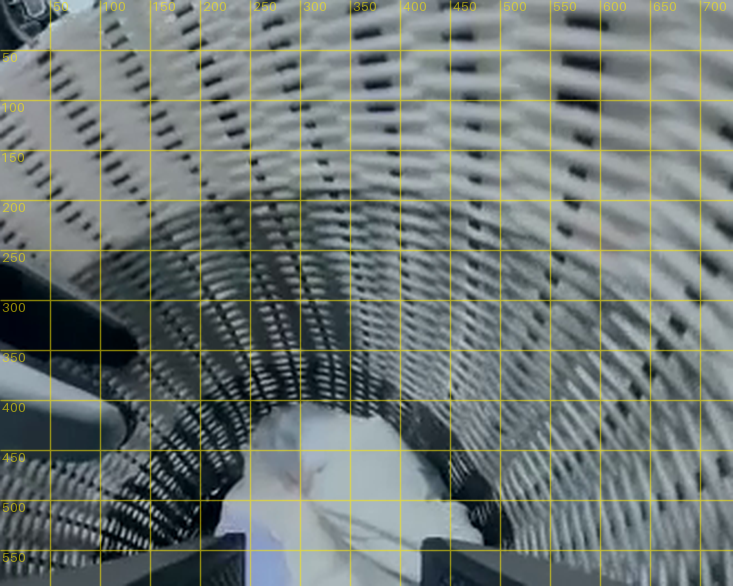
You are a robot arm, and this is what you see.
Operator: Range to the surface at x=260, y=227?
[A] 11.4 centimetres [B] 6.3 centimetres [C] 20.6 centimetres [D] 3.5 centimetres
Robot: [C] 20.6 centimetres
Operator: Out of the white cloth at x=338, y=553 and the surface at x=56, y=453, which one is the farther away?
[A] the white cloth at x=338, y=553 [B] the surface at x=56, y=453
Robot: [A] the white cloth at x=338, y=553
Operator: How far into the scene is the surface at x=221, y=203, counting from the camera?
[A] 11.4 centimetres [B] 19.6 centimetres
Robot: [B] 19.6 centimetres
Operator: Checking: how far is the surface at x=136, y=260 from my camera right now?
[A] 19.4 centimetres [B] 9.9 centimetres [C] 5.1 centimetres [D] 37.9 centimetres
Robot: [A] 19.4 centimetres
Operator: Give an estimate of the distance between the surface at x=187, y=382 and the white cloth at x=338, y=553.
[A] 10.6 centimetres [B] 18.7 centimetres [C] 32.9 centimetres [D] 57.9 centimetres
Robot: [B] 18.7 centimetres
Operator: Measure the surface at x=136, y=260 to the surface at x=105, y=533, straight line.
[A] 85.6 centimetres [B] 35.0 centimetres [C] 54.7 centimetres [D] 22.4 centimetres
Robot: [D] 22.4 centimetres
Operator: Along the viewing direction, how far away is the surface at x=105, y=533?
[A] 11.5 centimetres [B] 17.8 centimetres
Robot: [B] 17.8 centimetres
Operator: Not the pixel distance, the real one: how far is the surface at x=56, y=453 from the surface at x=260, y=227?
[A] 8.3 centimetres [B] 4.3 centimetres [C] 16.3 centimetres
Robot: [C] 16.3 centimetres
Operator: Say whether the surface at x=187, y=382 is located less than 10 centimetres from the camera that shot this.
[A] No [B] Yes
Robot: [A] No
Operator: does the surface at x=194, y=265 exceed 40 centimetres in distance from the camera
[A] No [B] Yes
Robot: [A] No
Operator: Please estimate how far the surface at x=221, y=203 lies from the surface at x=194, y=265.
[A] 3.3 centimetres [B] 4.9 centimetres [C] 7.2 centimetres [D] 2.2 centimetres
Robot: [B] 4.9 centimetres
